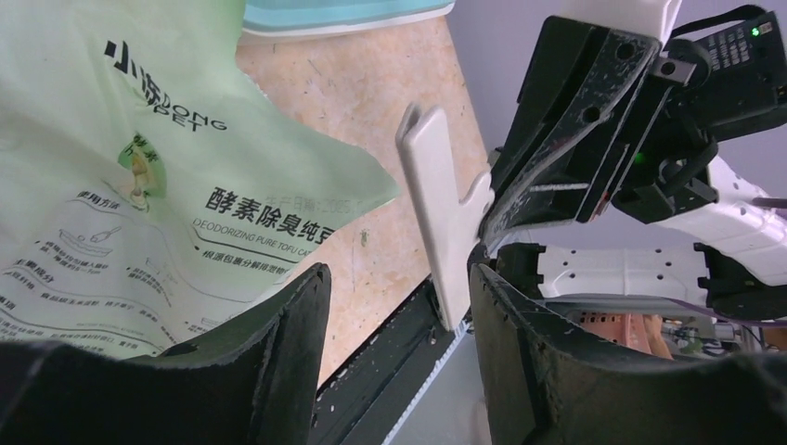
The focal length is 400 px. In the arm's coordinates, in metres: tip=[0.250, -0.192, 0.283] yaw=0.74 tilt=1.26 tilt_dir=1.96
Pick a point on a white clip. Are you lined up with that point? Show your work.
White clip: pixel (449, 217)
Spot straight below the gripper: (256, 287)
Gap right in the image: about 0.015 m
Gap up in the image: about 0.022 m
Image right, in the arm's axes = (cos(yaw), sin(yaw)) = (cos(0.74), sin(0.74)) = (0.738, 0.674)
Image up, in the arm's axes = (-sin(yaw), cos(yaw)) = (-0.674, 0.738)
Move = gap right * image right + gap up * image up = 0.015 * (0.738, 0.674) + 0.022 * (-0.674, 0.738) = (-0.004, 0.026) m
Goal = tip + move = (0.250, -0.192) + (-0.004, 0.026) = (0.246, -0.166) m
Length of the move = sqrt((-0.004)^2 + 0.026^2) = 0.026 m
Lined up (within 0.02 m)? 0.026 >= 0.02, so no
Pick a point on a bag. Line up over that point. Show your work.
Bag: pixel (175, 192)
Spot straight below the gripper: (256, 287)
Gap right in the image: about -0.055 m
Gap up in the image: about 0.036 m
Image right, in the arm's axes = (cos(yaw), sin(yaw)) = (cos(0.74), sin(0.74)) = (0.738, 0.674)
Image up, in the arm's axes = (-sin(yaw), cos(yaw)) = (-0.674, 0.738)
Move = gap right * image right + gap up * image up = -0.055 * (0.738, 0.674) + 0.036 * (-0.674, 0.738) = (-0.065, -0.011) m
Goal = tip + move = (0.250, -0.192) + (-0.065, -0.011) = (0.185, -0.203) m
Length of the move = sqrt((-0.065)^2 + (-0.011)^2) = 0.066 m
Lined up before the move (within 0.02 m)? 0.066 >= 0.02, so no
